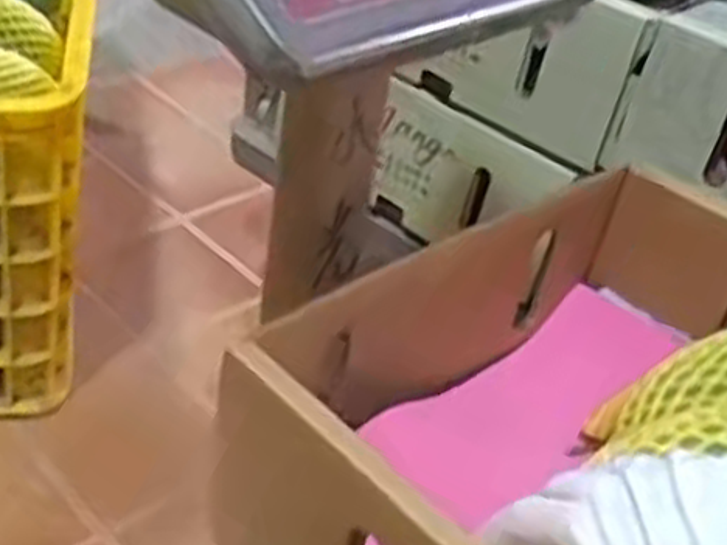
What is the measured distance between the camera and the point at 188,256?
45.43 inches

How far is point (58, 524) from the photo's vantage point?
83.9 cm

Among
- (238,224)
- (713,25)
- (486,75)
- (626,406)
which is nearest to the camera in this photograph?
(626,406)

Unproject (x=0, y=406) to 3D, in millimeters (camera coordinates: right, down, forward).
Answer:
(-310, 115, 892)

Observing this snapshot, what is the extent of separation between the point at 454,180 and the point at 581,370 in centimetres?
32.4

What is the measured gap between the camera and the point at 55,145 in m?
0.745

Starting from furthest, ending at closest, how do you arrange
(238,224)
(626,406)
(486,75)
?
(238,224)
(486,75)
(626,406)

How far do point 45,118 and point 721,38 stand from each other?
1.483 ft

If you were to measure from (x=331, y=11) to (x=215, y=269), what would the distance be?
745mm

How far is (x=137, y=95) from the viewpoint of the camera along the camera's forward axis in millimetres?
1479

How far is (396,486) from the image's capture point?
0.364 metres

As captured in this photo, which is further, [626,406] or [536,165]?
[536,165]

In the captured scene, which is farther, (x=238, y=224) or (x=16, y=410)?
(x=238, y=224)

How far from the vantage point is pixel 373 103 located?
526 mm

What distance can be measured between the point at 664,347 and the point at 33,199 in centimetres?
44.4

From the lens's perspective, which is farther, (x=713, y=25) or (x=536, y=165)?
(x=536, y=165)

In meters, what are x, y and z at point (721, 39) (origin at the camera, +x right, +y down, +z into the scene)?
(0.227, -0.151, 0.720)

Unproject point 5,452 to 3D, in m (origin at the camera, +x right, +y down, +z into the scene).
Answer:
(-0.297, 0.151, 0.869)

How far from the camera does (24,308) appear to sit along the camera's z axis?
834 mm

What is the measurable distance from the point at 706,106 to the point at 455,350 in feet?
0.846

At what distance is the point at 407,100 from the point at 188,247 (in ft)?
1.222

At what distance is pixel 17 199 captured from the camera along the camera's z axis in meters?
0.760

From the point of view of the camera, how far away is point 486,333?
23.43 inches
